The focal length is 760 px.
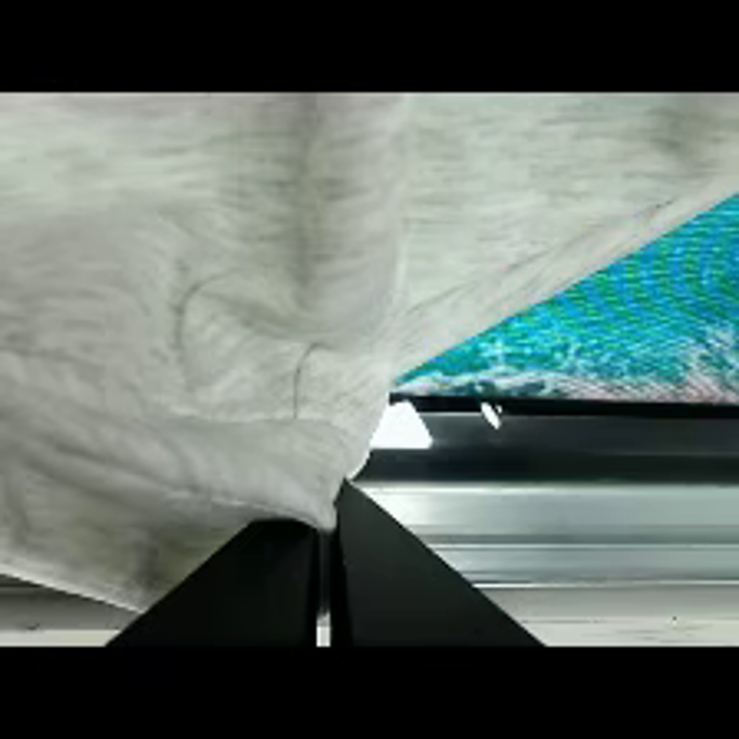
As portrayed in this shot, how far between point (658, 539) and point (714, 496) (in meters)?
0.02

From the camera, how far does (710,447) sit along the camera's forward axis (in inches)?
8.44

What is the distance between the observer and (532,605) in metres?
0.23

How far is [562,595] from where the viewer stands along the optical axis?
234 millimetres

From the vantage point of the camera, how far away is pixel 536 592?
232 millimetres

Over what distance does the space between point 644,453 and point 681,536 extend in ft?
0.11

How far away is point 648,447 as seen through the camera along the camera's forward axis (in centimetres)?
21.4

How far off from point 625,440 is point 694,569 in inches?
2.12

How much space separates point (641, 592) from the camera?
236 millimetres

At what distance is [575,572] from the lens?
0.23 metres

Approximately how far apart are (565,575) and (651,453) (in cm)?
4.6

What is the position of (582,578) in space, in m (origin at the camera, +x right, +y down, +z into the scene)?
(0.080, 0.052, 0.232)

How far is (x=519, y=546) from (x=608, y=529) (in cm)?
2.7

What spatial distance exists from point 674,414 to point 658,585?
0.06m

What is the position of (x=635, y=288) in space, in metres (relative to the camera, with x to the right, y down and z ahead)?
(0.080, -0.031, 0.193)

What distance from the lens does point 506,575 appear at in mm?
229

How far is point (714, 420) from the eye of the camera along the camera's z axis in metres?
0.21

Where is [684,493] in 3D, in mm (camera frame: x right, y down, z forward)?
(106, 25, 222)
